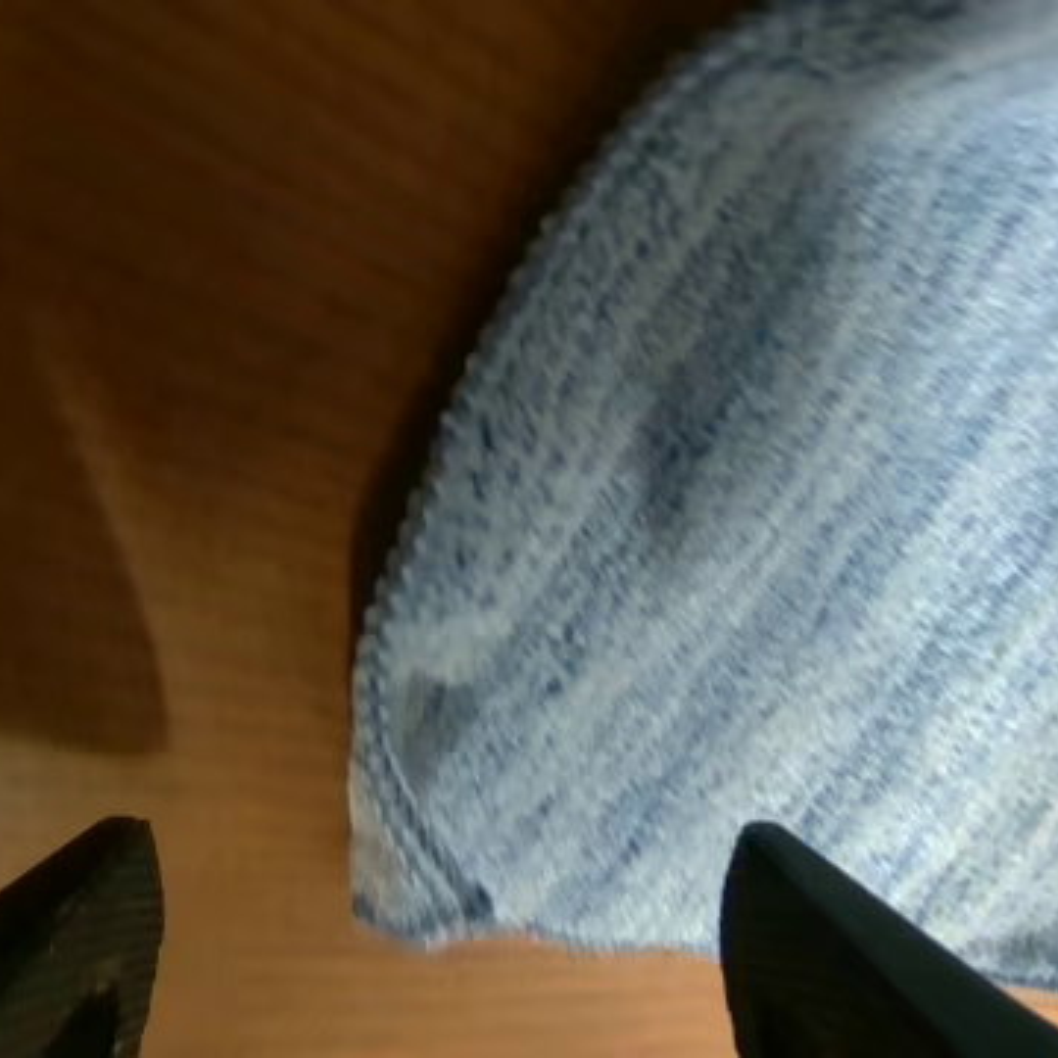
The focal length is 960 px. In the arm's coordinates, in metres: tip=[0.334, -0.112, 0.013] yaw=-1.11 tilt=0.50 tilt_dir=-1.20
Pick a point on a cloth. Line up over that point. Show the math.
Cloth: at (880, 559)
Spot straight below the gripper: (324, 720)
Error right in the picture: about 0.092 m
Error up in the picture: about 0.000 m
Picture right, in the arm's axes = (cos(yaw), sin(yaw)) = (cos(-1.11), sin(-1.11)) = (0.445, -0.896)
Picture up, in the arm's axes = (-sin(yaw), cos(yaw)) = (0.896, 0.445)
Move = error right * picture right + error up * picture up = 0.092 * (0.445, -0.896) + 0.000 * (0.896, 0.445) = (0.041, -0.082) m
Goal = tip + move = (0.334, -0.112) + (0.041, -0.082) = (0.375, -0.194) m
Length of the move = sqrt(0.041^2 + (-0.082)^2) = 0.092 m
Already lined up (within 0.02 m)? 0.092 >= 0.02, so no
